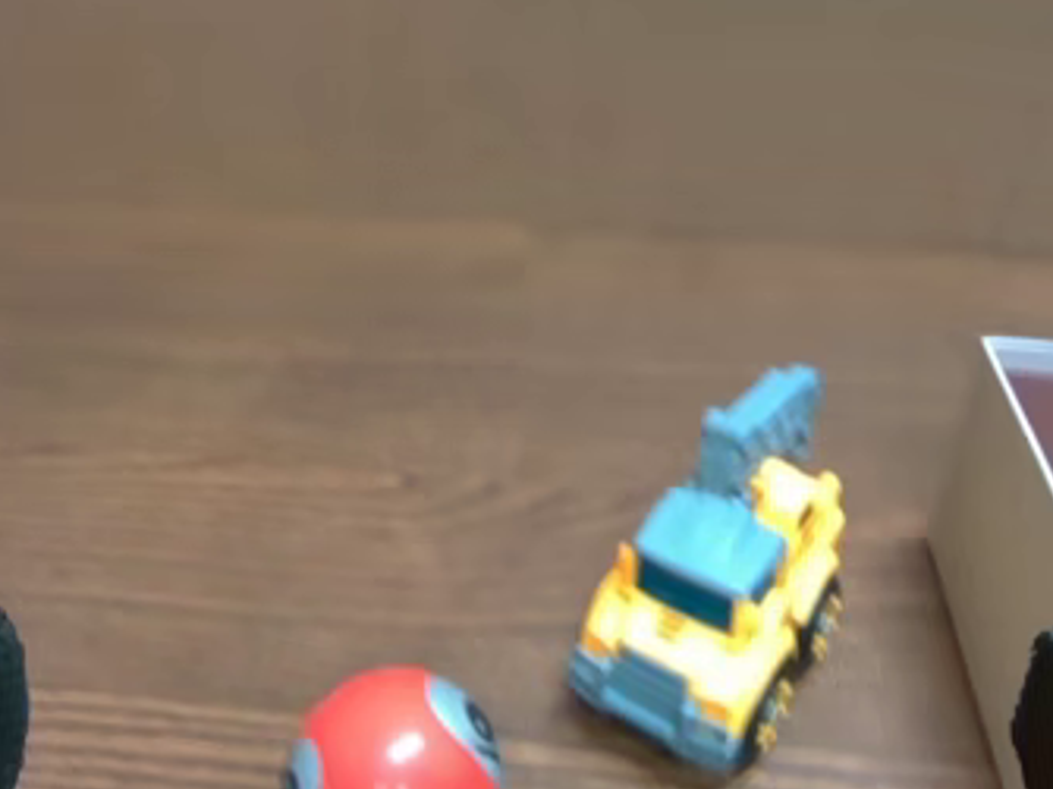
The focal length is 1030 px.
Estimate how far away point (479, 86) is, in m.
0.602
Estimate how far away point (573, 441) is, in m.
0.454
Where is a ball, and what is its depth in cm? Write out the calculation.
Pixel: (394, 765)
Edge pixels: (290, 763), (501, 763)
Size in the image = 501 - 290 = 211 px
Physical size ≈ 5.3 cm
Distance = focal length · physical size / size in the image = 1030 · 5.3 / 211 = 25.9 cm
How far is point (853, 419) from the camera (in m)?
0.474
